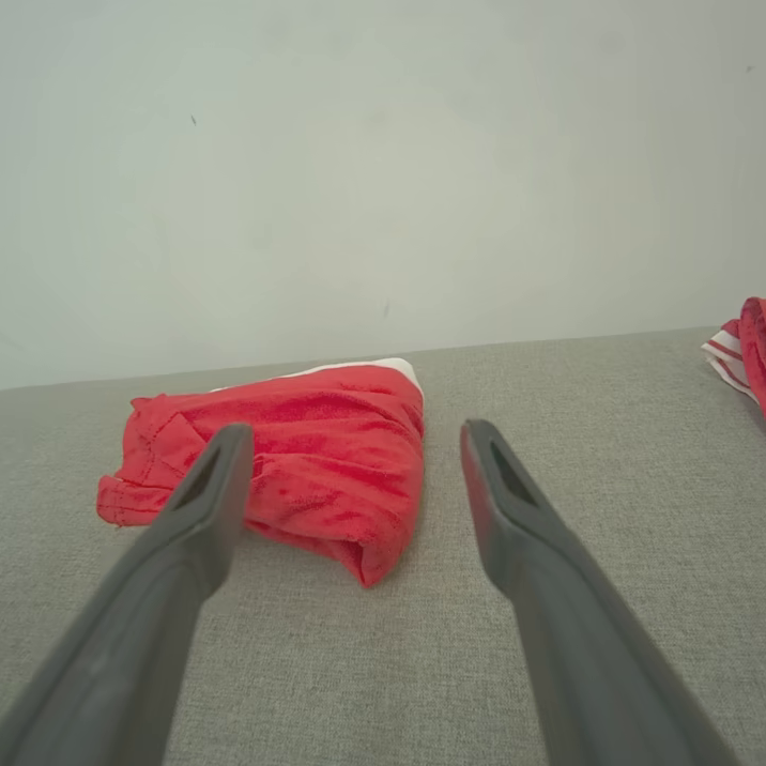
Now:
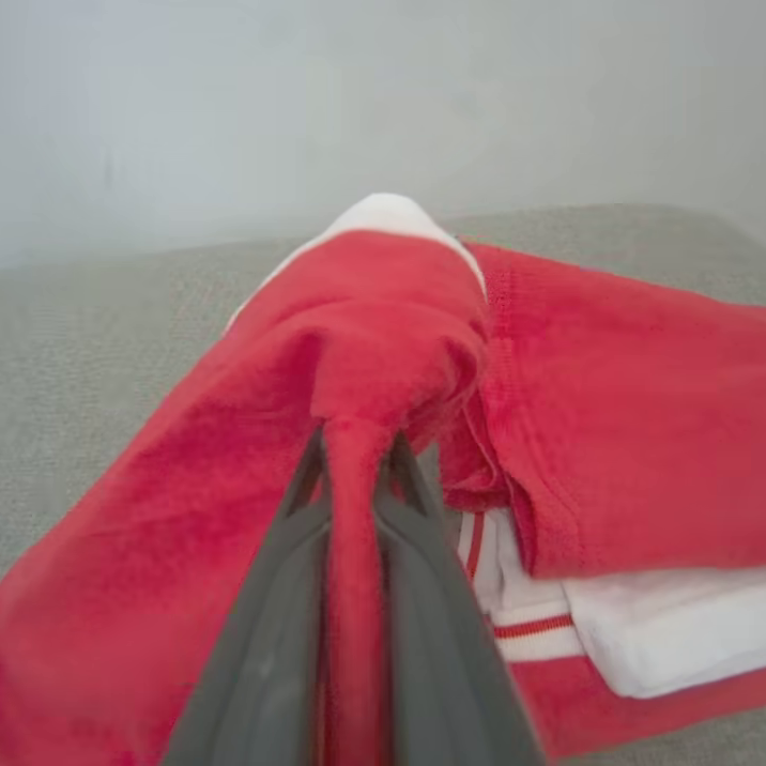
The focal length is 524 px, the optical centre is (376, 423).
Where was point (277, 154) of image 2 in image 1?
[516, 274]
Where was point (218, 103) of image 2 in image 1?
[482, 239]
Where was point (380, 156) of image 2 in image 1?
[594, 275]
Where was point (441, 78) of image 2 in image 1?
[646, 222]
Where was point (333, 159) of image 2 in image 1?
[557, 278]
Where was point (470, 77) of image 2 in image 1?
[668, 221]
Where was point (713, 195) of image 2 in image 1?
out of view
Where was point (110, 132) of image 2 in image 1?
[400, 258]
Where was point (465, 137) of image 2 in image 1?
[662, 261]
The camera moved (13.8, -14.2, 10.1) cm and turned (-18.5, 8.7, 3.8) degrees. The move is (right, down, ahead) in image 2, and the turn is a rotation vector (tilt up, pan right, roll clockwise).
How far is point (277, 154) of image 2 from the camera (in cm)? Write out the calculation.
Match in image 1: (516, 274)
Lens distortion: small
Without the rotation = (516, 274) rotated by (18.5, -8.7, -3.8) degrees = (431, 65)
Shift in x = 431 - 277 = 154 px
Pixels from centre = 431 - 376 = 55 px
Depth = (focal length * move right - pixels from centre * move ahead) / shift = (524 * 13.8 - 55 * 10.1) / 154 = (7231.2 - 555.5) / 154 = 6675.7 / 154 = 43.3 cm
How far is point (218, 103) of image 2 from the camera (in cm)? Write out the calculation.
Match in image 1: (482, 239)
Lens distortion: small
Without the rotation = (482, 239) rotated by (18.5, -8.7, -3.8) degrees = (392, 17)
Shift in x = 392 - 218 = 174 px
Pixels from centre = 392 - 376 = 16 px
Depth = (focal length * move right - pixels from centre * move ahead) / shift = (524 * 13.8 - 16 * 10.1) / 174 = (7231.2 - 161.6) / 174 = 7069.6 / 174 = 40.6 cm
